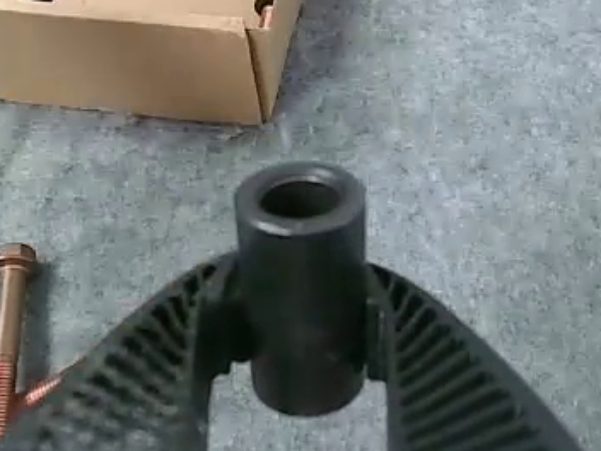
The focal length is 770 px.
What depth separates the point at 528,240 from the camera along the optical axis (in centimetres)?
31.9

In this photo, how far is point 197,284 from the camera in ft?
0.401

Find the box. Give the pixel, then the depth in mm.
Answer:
[70,58], 317 mm

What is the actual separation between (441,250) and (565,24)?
0.433 feet

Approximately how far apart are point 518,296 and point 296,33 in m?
0.162

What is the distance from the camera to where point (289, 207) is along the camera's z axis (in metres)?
0.126

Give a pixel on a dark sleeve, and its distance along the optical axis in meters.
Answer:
[301,263], 0.114 meters

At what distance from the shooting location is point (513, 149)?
335 millimetres

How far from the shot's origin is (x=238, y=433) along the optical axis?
0.974 feet

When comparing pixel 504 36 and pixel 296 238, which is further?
pixel 504 36

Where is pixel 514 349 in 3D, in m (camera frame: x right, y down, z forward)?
(0.082, 0.048, 0.300)

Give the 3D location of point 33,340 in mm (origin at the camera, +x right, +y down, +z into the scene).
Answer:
(-105, 45, 319)

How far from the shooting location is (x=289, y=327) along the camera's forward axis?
121 millimetres

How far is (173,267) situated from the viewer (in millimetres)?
324

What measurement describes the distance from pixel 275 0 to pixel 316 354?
216 millimetres

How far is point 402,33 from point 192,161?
11.7 centimetres

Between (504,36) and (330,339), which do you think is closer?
(330,339)

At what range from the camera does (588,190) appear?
0.326m

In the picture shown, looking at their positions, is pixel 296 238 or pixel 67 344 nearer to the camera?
pixel 296 238
